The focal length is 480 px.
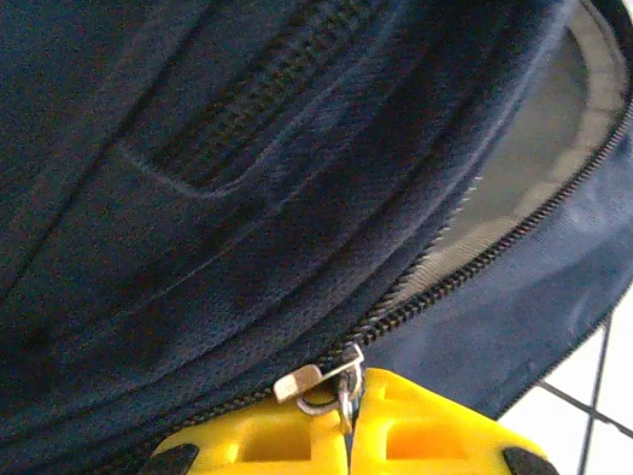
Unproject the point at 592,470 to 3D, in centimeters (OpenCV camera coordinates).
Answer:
(12.5, 10.6, 21.1)

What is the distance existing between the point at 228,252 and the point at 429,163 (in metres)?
0.037

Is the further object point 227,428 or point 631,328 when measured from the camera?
point 631,328

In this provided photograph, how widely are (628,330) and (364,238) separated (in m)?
0.240

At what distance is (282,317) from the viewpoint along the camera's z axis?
0.075 m

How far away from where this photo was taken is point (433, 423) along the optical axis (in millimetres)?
72

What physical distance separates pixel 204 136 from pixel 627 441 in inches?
9.74

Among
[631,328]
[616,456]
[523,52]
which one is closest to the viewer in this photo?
[523,52]

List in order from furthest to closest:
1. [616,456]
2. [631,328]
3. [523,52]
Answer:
[631,328] > [616,456] > [523,52]

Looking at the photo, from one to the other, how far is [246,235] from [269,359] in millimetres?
21

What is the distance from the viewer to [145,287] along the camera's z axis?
85 millimetres

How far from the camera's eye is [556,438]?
21.5 cm

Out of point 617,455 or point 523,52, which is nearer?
point 523,52

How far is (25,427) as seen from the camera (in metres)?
0.081

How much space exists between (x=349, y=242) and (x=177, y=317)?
0.102 ft

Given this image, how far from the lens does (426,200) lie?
7.3 cm

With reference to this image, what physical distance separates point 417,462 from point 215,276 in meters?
0.042

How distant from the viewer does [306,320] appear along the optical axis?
0.245ft

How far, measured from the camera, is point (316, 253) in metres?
0.077

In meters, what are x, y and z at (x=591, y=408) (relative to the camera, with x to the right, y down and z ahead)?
(0.132, 0.082, 0.225)

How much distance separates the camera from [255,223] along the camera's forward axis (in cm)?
8.2

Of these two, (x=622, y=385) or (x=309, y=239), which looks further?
(x=622, y=385)

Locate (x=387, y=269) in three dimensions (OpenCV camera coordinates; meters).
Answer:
(0.012, 0.005, 0.077)
